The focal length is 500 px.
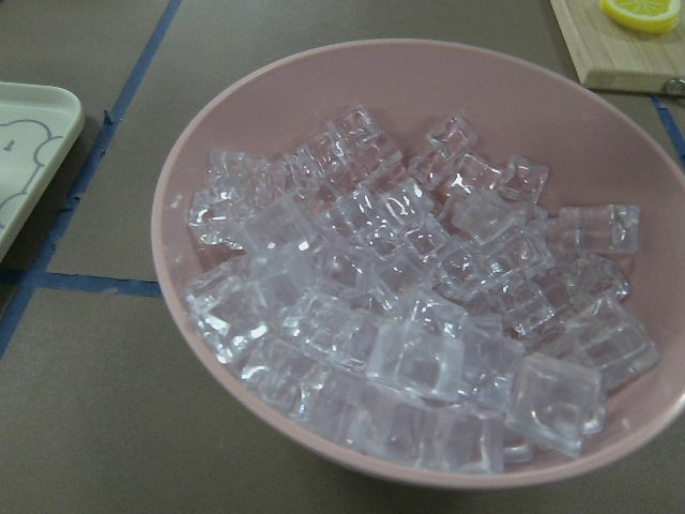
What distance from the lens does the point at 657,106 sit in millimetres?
381

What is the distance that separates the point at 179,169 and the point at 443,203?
4.83 inches

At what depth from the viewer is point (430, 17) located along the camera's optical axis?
1.441 feet

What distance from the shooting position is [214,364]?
0.459ft

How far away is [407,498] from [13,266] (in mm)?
238

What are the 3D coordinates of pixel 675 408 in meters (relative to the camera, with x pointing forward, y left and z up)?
(0.141, -0.094, -0.042)

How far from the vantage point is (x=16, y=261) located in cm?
27.4

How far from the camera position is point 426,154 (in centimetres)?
24.9

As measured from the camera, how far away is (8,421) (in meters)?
0.225

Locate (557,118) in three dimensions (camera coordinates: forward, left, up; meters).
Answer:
(0.236, -0.101, 0.067)

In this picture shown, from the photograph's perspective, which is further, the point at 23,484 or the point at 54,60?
the point at 54,60

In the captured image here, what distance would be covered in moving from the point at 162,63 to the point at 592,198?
0.321 metres

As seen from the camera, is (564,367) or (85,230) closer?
(564,367)

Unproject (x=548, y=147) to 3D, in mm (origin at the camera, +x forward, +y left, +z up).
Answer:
(244, -101, 55)

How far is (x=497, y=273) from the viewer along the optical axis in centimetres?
21.8

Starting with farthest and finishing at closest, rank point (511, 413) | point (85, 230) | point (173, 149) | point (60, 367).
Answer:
point (85, 230), point (60, 367), point (173, 149), point (511, 413)

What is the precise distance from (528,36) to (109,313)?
39.6cm

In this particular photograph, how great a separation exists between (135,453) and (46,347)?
2.93 inches

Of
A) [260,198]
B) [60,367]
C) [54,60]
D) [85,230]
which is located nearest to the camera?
[260,198]

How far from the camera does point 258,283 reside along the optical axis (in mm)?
187

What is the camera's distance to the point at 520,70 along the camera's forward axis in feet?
0.772

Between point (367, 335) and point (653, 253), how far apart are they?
122mm
